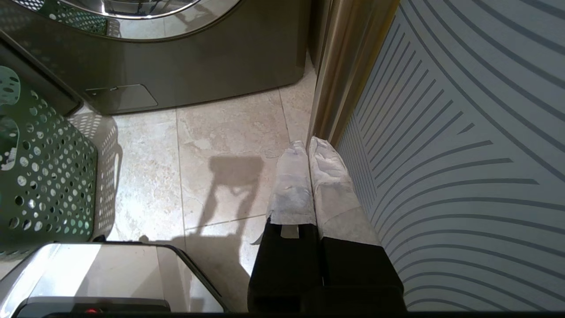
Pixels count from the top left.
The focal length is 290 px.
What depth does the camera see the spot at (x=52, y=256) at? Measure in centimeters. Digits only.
53.5
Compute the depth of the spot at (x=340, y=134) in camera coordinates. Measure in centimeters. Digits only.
47.9
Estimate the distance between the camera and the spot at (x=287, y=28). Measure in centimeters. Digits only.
71.7
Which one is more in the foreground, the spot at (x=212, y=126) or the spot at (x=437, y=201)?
spot at (x=437, y=201)
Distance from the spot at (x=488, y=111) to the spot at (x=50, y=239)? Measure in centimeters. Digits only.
82.2
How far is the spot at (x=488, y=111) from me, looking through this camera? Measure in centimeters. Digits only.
16.5
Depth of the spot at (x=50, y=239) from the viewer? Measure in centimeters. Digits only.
62.9
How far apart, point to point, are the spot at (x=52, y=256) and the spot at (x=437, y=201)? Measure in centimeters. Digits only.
66.3
